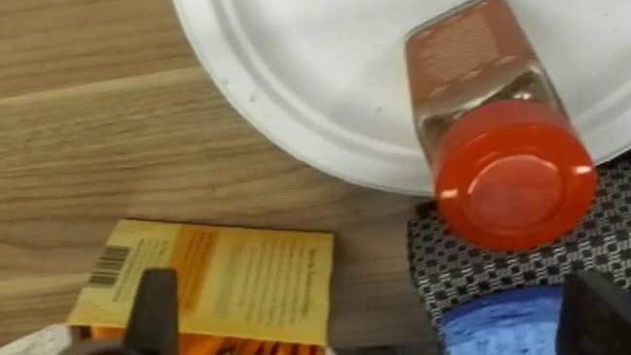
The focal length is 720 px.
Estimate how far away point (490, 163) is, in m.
0.198
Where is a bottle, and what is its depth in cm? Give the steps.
Pixel: (499, 139)
Opposite edges: (429, 163), (557, 96)
Size in the image = √((557 - 429)² + (163 - 96)²) = 144 px
Actual size ≈ 4.1 cm
Distance from the camera = focal length × actual size / size in the image = 720 × 4.1 / 144 = 20.5 cm
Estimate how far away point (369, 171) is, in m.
0.317
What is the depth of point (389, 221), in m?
0.343
